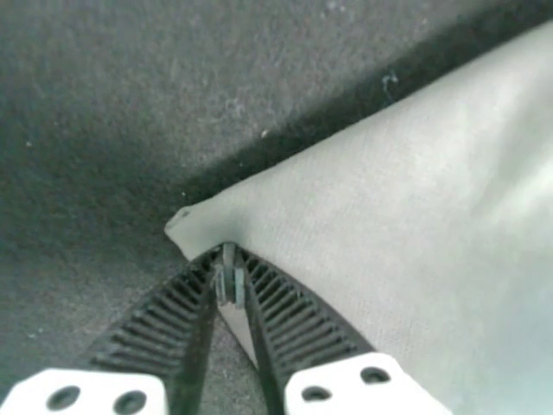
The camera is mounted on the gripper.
[request] Let me know the depth of the spot at (298,229). (Unit: millimetres) Digits only.
[reply] 140
[request] Depth check: is the spot at (308,354) in front of the spot at (460,314) from the camera's point of view?
[reply] Yes
[request] How much distance separates the camera from the pale-looking fabric located at (389,217)? (Unit: millimetres) Digits only.
[reply] 143
[request] Distance from the spot at (129,230) to the pale-looking fabric located at (389,217)? (Unit: millimetres) Digits only.
[reply] 95
[request] How far apart are the spot at (329,213) and the spot at (460,314) in real space, point to point? (Unit: millimetres) Digits only.
[reply] 67
